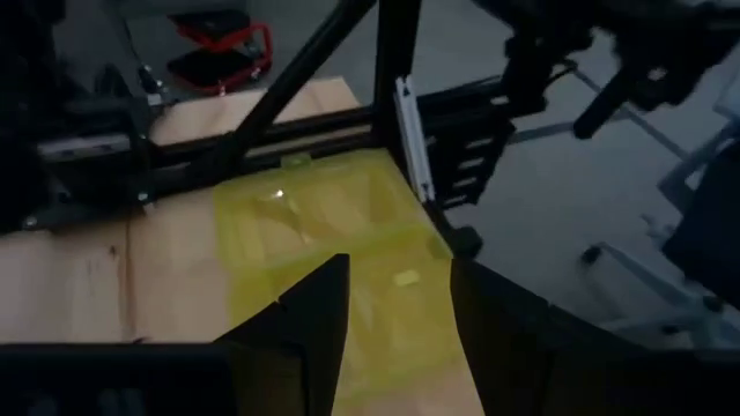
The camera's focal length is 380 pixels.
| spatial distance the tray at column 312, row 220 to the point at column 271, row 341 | 37.2 cm. |
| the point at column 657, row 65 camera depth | 39.8 cm. |
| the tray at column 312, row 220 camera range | 42.8 cm. |
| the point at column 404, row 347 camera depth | 33.9 cm. |
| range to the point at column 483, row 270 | 9.2 cm. |
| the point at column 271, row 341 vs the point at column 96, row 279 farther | The point at column 96, row 279. |
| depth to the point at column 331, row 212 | 43.7 cm. |
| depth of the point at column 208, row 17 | 170.0 cm. |
